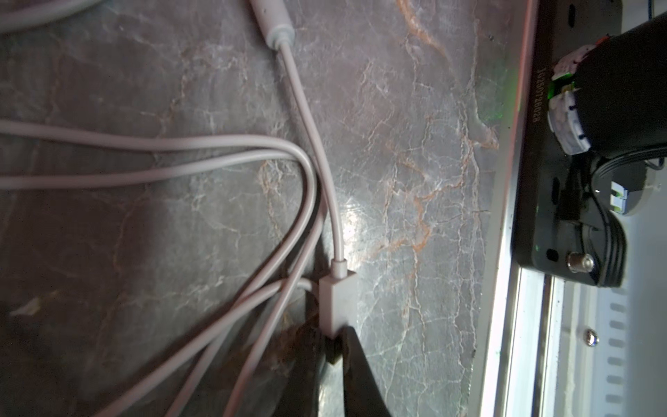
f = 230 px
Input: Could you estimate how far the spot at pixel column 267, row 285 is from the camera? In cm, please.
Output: 9.6 centimeters
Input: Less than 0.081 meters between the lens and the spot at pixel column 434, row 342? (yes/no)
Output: No
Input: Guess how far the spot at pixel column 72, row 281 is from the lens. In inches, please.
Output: 3.0 inches
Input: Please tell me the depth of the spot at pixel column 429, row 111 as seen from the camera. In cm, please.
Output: 12.5 centimeters
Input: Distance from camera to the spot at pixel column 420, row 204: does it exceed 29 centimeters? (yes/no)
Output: No
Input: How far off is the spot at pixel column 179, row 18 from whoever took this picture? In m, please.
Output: 0.090 meters
